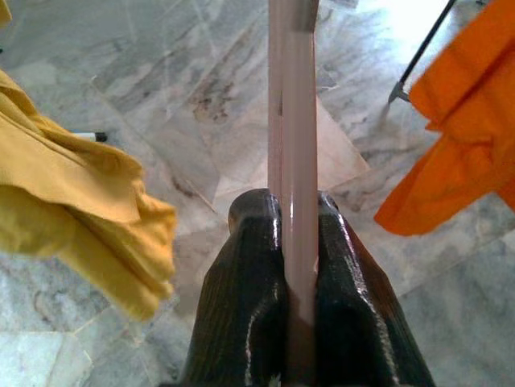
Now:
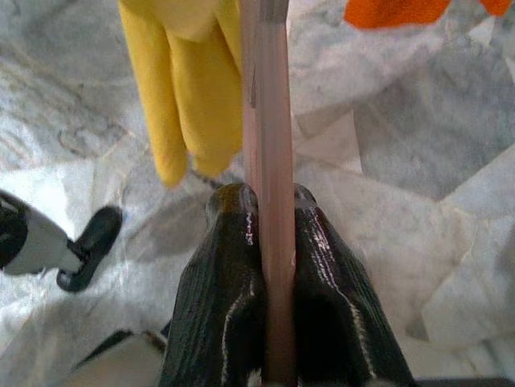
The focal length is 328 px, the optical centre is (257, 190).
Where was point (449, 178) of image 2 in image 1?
out of view
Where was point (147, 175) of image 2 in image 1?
[116, 367]
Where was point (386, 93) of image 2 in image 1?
[406, 300]
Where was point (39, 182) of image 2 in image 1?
out of view
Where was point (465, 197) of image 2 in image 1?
out of view
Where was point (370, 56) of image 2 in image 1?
[391, 250]
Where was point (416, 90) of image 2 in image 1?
[441, 301]
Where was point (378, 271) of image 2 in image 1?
out of view
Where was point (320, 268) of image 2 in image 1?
on the gripper
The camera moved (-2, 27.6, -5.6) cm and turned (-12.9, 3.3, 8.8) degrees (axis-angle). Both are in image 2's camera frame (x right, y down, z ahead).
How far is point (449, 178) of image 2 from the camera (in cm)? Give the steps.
In image 1: out of view, so can't triangulate
Estimated depth ≈ 80.2 cm
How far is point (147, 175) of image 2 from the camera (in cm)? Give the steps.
In image 1: (116, 367)
Lens distortion: small
Corrected for the turn = (116, 367) rotated by (12.9, -3.3, -8.8) degrees = (129, 302)
Disparity in y = 302 - 175 = 127 px
Pixels from centre = 302 - 190 = 112 px
Depth = (focal length * move down - pixels from centre * move ahead) / disparity = (328 * 27.6 - 112 * (-5.6)) / 127 = (9052.8 - (-627.2)) / 127 = 9680 / 127 = 76.2 cm
